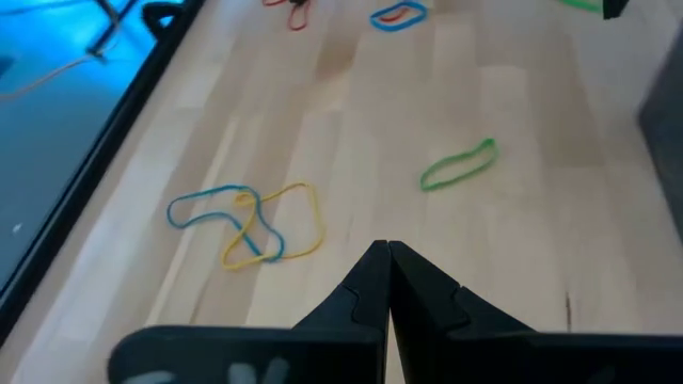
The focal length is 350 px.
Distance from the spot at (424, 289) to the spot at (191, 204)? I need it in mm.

335

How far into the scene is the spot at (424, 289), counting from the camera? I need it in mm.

72

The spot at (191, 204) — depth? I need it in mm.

358

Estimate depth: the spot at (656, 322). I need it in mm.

220

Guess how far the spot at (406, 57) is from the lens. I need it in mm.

403

